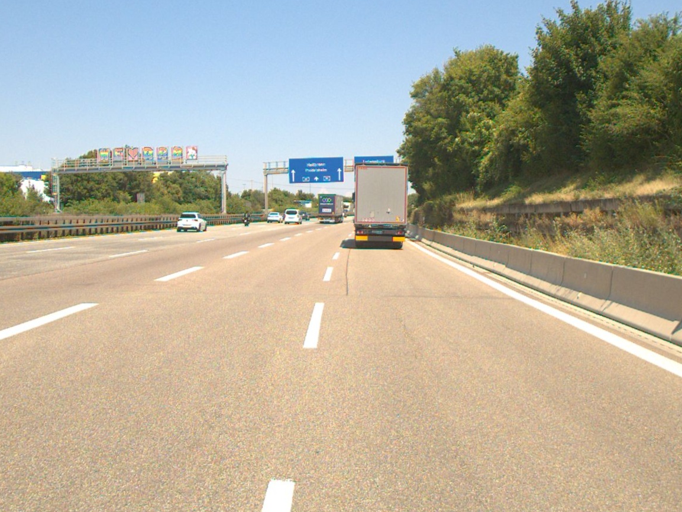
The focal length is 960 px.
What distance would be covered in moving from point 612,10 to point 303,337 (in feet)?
70.8

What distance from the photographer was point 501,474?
5977 mm

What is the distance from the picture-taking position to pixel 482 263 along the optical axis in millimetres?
30877

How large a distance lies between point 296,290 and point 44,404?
12851 mm

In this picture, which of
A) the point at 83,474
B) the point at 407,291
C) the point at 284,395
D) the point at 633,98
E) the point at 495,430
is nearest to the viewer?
the point at 83,474

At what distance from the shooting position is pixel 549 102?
34498 millimetres

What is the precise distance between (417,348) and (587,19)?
2094 centimetres

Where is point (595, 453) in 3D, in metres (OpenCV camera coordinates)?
(1.72, 1.27, 6.58)

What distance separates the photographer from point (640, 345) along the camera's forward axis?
12.3 m

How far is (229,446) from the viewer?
6599mm

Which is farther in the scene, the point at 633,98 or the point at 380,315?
the point at 633,98

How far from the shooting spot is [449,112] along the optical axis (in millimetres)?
58632

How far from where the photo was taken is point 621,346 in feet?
40.0

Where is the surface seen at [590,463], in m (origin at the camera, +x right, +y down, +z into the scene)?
(1.62, 1.28, 6.30)

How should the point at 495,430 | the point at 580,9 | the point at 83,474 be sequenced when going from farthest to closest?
the point at 580,9
the point at 495,430
the point at 83,474

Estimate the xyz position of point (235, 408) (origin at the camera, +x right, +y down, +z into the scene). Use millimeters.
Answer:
(-859, 1188, 7840)

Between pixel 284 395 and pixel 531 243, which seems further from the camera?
pixel 531 243

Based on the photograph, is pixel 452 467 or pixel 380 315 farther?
pixel 380 315

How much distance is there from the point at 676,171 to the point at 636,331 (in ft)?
21.8

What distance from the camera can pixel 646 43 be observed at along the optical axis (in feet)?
80.3

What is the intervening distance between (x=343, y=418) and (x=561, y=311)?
9.89 meters

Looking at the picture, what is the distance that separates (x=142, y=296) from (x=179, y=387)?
9.82 m

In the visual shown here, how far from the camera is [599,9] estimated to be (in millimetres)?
30394
